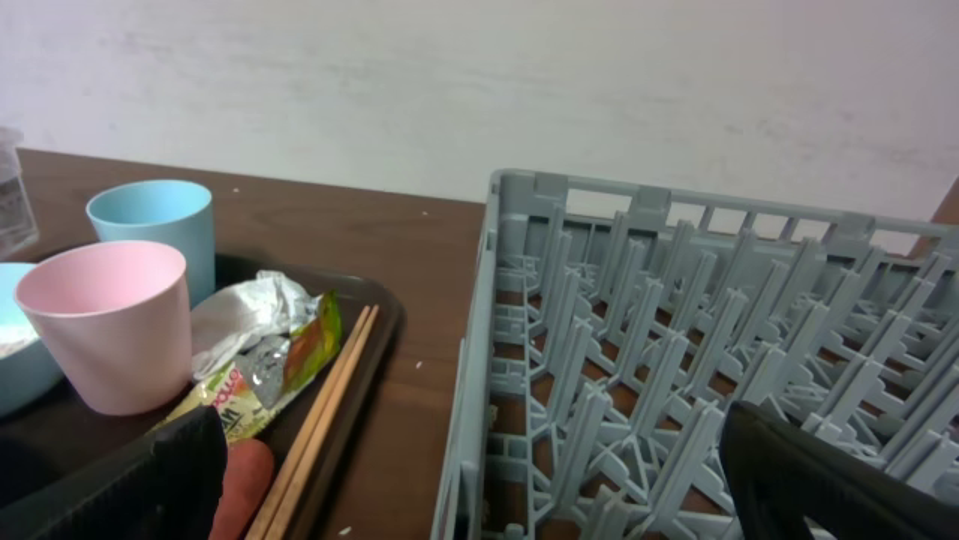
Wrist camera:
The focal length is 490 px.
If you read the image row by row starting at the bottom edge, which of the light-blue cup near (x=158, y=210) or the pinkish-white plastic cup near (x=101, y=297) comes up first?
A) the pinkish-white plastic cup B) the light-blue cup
A
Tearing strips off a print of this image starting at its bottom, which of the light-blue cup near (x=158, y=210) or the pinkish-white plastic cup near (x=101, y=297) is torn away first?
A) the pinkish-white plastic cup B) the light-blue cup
A
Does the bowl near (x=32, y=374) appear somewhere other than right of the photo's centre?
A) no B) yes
B
